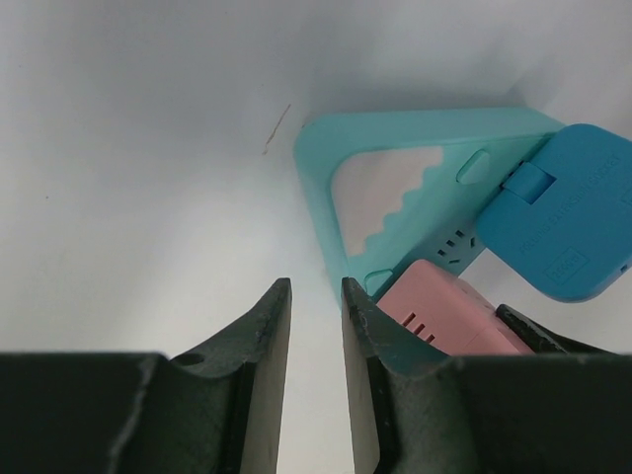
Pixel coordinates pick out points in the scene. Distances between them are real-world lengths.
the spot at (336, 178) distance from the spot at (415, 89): 69 mm
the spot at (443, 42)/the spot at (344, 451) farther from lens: the spot at (344, 451)
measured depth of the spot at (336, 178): 147 mm
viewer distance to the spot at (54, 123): 150 mm
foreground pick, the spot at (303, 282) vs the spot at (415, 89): the spot at (415, 89)
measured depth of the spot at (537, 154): 177 mm
